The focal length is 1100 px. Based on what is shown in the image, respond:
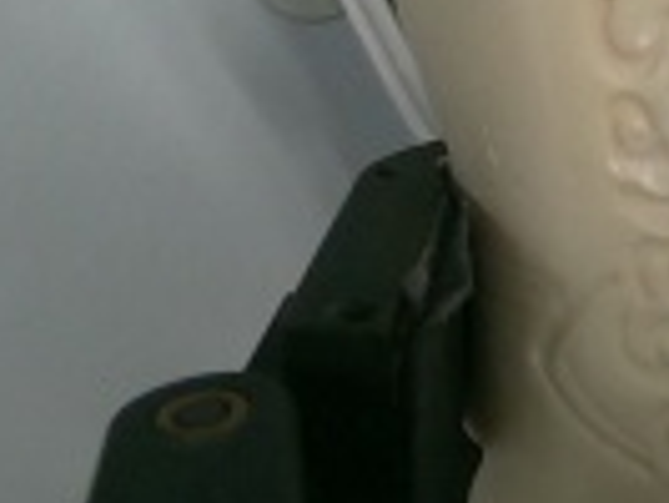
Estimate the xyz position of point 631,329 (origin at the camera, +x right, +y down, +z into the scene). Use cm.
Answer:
(2.2, 0.6, 7.9)

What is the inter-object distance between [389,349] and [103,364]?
133 millimetres

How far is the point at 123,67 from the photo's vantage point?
0.652 ft

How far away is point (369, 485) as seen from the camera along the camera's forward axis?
0.075 meters

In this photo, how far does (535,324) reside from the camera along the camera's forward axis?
8.3cm

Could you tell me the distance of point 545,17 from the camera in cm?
7.4

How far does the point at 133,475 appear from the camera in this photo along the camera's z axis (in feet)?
0.223

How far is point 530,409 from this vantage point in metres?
0.086

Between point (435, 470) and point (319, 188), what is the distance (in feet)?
0.395

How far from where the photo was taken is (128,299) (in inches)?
7.78

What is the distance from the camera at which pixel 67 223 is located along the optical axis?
19.9 cm

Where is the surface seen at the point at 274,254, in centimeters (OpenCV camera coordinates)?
(-0.9, 0.0, 19.6)

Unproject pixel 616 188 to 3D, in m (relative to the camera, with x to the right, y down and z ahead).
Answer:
(0.020, -0.004, 0.076)

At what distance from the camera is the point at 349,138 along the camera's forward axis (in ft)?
0.641
